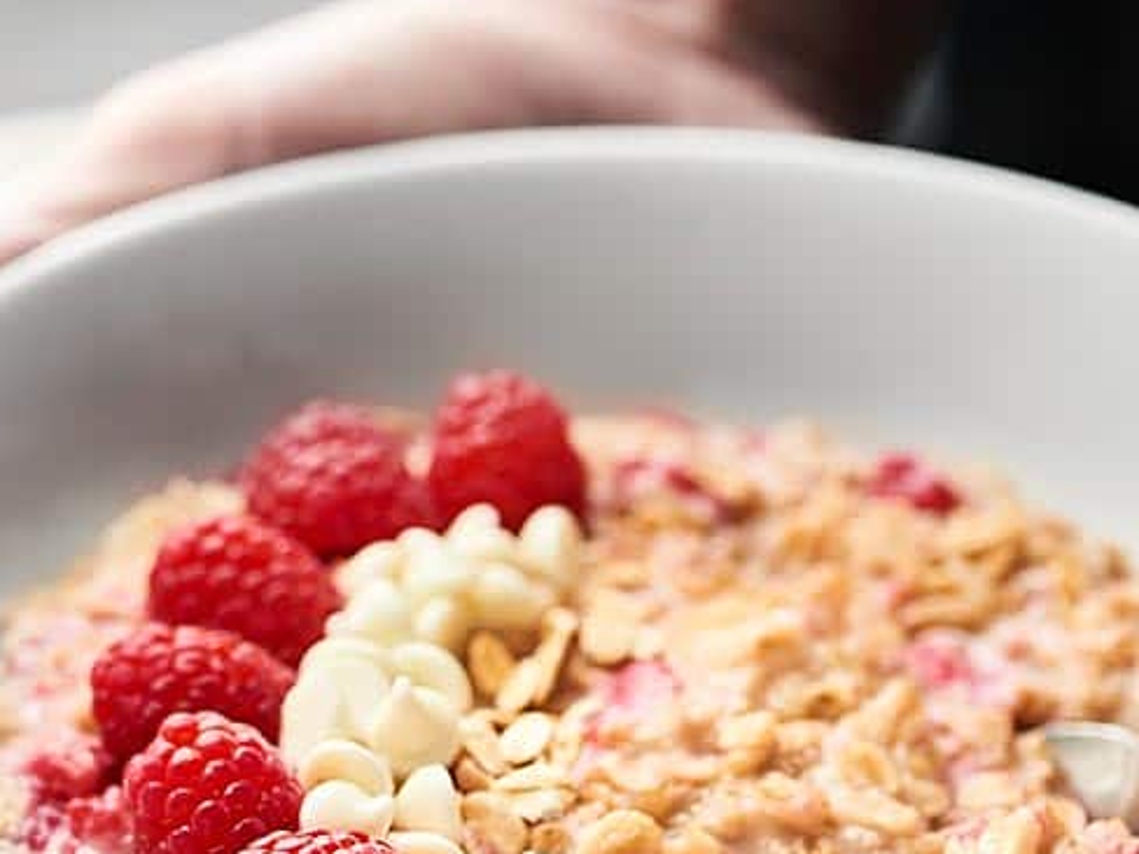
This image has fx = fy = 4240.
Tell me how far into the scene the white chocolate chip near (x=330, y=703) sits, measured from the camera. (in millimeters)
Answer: 402 mm or so.
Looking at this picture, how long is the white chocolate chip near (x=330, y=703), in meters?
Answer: Maybe 0.012 m.
